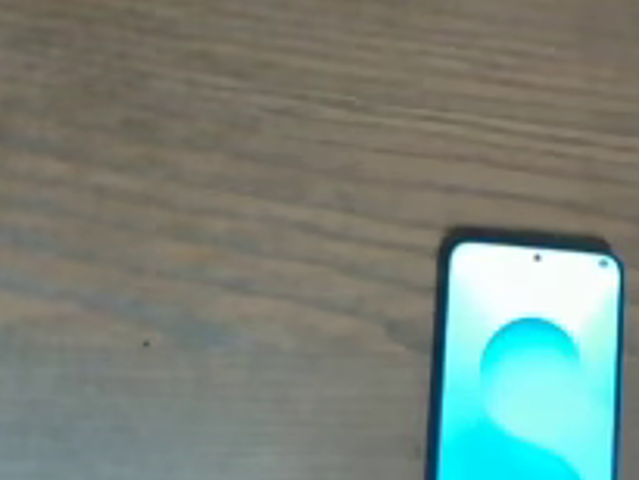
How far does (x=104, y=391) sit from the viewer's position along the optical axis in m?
0.35

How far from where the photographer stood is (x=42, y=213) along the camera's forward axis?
1.149 ft

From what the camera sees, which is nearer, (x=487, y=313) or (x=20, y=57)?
(x=20, y=57)

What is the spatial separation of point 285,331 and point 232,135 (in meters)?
0.07

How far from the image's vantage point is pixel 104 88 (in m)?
0.36

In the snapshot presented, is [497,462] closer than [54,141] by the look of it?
No

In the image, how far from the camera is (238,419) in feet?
1.21

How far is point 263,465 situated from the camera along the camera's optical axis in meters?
0.37

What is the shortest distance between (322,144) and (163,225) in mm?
68

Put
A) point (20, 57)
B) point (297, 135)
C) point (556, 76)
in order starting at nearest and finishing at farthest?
point (20, 57) < point (297, 135) < point (556, 76)

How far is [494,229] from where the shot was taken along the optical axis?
0.40m

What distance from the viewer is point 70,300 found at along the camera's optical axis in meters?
0.35

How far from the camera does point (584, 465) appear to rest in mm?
399

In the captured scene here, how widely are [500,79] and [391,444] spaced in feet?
0.49

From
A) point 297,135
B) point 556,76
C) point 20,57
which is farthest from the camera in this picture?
point 556,76

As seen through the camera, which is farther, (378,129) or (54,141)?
(378,129)

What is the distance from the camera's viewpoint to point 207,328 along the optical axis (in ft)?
1.20

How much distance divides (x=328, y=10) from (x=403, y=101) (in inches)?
1.79

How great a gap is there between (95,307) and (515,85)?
0.19 meters

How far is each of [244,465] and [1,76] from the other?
0.16 m

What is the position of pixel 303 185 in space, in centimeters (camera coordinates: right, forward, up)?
(-0.6, 38.0, 2.1)

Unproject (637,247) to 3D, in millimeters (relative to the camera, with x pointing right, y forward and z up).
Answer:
(128, 421, -2)

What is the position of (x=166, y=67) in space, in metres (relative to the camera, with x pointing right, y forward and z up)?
(-0.056, 0.366, 0.064)
